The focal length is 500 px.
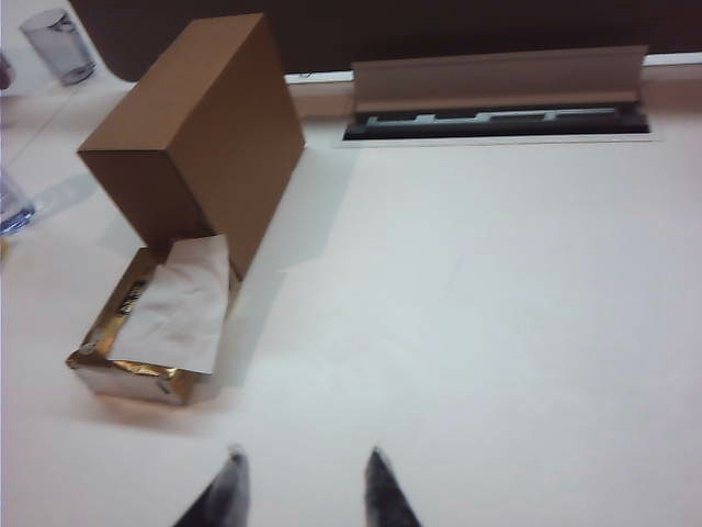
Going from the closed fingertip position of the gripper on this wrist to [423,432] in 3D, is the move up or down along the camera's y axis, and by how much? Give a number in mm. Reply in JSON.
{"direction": "down", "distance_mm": 99}

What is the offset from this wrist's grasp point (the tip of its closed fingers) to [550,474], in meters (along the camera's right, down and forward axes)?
(0.150, 0.118, 0.271)

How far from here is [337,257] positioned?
53.8 cm

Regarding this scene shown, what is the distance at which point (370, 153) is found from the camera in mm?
646

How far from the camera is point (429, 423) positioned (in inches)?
15.95

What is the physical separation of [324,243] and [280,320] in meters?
0.106

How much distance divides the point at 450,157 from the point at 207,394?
1.275ft

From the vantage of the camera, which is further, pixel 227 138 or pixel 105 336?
pixel 227 138

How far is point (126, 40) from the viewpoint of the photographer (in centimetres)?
76.1

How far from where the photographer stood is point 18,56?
3.316 ft

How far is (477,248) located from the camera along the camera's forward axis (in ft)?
1.691

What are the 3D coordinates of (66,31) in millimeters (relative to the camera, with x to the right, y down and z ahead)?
(-487, -386, 837)

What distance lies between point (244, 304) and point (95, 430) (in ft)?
0.563

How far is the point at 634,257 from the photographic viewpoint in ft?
1.570

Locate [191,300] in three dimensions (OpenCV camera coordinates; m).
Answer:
(-0.150, 0.035, 0.452)

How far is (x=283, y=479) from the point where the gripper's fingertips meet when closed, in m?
0.330

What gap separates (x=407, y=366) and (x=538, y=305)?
5.27 inches

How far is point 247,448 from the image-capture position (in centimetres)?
41.5

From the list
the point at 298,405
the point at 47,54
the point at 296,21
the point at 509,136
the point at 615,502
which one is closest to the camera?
the point at 615,502

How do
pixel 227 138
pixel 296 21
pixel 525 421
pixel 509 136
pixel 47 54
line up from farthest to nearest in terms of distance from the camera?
1. pixel 47 54
2. pixel 296 21
3. pixel 509 136
4. pixel 227 138
5. pixel 525 421

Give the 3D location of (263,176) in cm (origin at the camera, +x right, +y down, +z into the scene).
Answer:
(-10.6, -9.7, 56.5)

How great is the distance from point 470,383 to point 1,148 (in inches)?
32.09

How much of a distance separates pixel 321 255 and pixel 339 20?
348 mm

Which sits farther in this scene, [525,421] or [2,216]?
[2,216]

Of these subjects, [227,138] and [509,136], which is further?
[509,136]

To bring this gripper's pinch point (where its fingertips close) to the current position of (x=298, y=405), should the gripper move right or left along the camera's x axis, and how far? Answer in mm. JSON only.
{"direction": "left", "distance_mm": 42}

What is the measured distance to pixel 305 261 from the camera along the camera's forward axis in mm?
541
